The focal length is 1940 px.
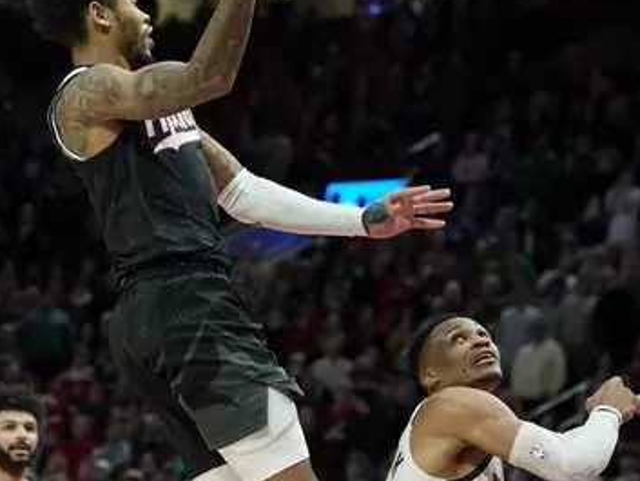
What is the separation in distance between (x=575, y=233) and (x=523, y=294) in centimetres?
124

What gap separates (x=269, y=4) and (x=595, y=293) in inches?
367

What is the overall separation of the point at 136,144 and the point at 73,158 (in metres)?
0.19

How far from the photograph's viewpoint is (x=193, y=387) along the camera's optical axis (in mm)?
4714

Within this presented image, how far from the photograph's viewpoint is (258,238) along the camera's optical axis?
1815cm

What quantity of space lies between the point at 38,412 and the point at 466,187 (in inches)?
333

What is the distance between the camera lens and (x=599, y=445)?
5303mm

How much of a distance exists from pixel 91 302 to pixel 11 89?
661cm

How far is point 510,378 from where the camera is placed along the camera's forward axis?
1317 centimetres

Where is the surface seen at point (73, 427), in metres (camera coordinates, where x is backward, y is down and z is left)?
(-14.60, 1.39, 1.84)

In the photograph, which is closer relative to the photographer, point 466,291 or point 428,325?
point 428,325

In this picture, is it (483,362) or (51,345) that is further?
(51,345)

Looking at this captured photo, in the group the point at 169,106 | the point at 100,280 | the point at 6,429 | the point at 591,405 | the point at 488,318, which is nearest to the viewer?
the point at 169,106

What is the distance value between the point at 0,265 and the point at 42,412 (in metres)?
10.5

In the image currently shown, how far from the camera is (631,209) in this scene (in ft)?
47.7

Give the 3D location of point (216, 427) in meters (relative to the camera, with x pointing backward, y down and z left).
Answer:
(-4.69, 0.45, 0.25)

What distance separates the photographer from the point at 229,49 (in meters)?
4.42

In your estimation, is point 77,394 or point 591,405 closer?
point 591,405

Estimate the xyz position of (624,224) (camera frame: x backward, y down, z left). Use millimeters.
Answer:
(-14288, -120, -2248)

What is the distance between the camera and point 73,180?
1947 cm

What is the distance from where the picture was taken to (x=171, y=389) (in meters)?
4.82

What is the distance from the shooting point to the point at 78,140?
487cm

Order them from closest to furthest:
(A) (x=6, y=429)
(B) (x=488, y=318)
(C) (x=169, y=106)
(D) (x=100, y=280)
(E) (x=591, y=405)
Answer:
(C) (x=169, y=106) → (E) (x=591, y=405) → (A) (x=6, y=429) → (B) (x=488, y=318) → (D) (x=100, y=280)
